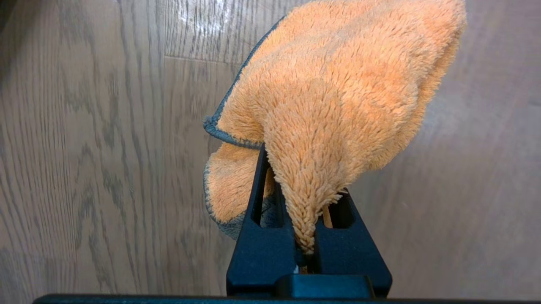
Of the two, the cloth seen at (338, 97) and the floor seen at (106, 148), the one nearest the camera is the cloth.
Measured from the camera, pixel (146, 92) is 315 mm away.
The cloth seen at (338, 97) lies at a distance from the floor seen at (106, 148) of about 341 mm.
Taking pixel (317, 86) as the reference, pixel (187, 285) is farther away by 284 mm.
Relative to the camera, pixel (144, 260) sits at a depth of 372 mm.
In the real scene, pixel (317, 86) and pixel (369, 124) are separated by 21 mm, point to point.
